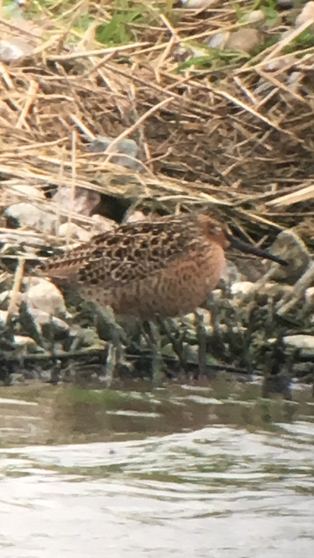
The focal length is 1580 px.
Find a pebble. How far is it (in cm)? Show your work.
Position in the image: (118, 148)
Opposite edges: (92, 140), (141, 165)
Size in the image = sqrt((141 - 92)**2 + (165 - 140)**2) = 55 px
Actual size ~ 5.8 cm
Depth = focal length * actual size / size in the image = 1580 * 5.8 / 55 = 166.6 cm
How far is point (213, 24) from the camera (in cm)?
181.4
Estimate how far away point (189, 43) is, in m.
1.784
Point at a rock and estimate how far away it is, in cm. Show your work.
Position in the image: (291, 256)
Opposite edges: (289, 230), (291, 284)
Size in the image = sqrt((291 - 289)**2 + (284 - 230)**2) = 54 px
Actual size ~ 4.9 cm
Depth = focal length * actual size / size in the image = 1580 * 4.9 / 54 = 143.4 cm
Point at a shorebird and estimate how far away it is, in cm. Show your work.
Position in the image: (150, 264)
Opposite edges: (41, 273), (280, 257)
Size in the image = sqrt((280 - 41)**2 + (273 - 257)**2) = 240 px
Actual size ~ 20.8 cm
Depth = focal length * actual size / size in the image = 1580 * 20.8 / 240 = 136.9 cm
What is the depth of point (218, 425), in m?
1.162
